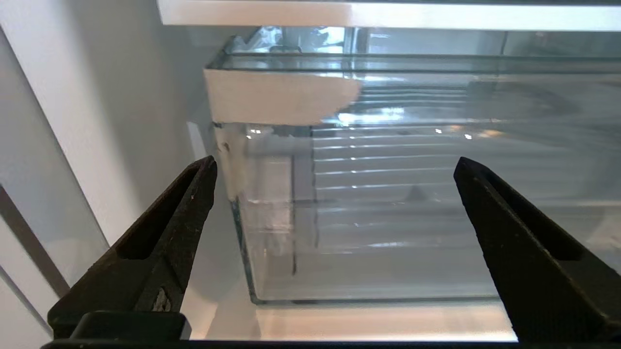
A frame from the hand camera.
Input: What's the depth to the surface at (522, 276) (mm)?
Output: 82 millimeters
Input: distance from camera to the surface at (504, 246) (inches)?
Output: 3.5 inches
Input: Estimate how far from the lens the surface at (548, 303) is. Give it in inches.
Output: 2.9 inches
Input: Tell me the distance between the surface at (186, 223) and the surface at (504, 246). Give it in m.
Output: 0.092 meters
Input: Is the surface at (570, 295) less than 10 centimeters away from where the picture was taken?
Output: yes
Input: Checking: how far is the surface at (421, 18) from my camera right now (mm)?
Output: 104 millimeters
